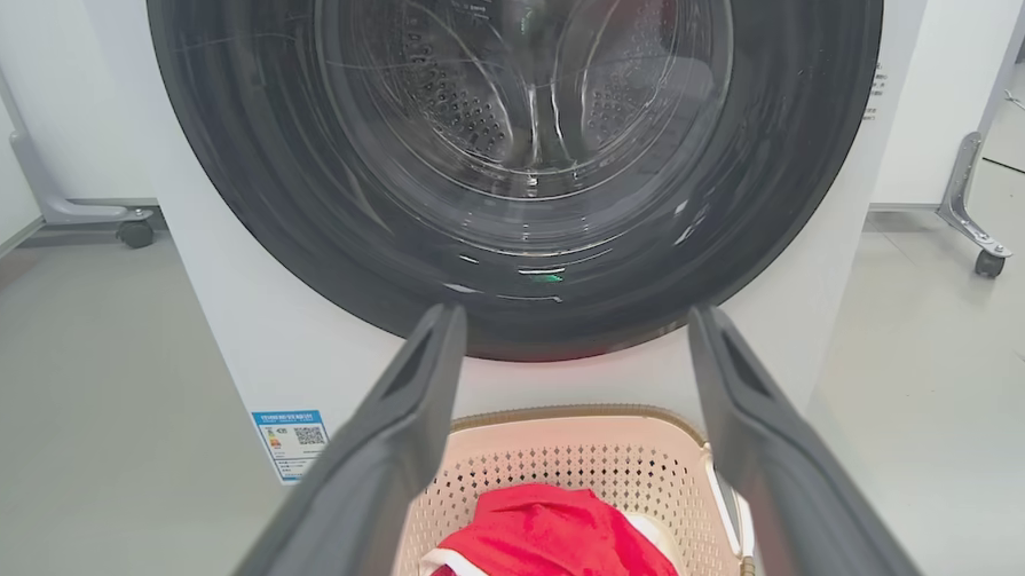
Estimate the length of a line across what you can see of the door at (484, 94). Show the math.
True size ≈ 45.3 cm
Edge pixels: (170, 94), (865, 94)
Size in the image = 865 - 170 = 695 px
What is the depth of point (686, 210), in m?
0.44
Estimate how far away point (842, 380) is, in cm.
81.9
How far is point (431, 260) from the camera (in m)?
0.45
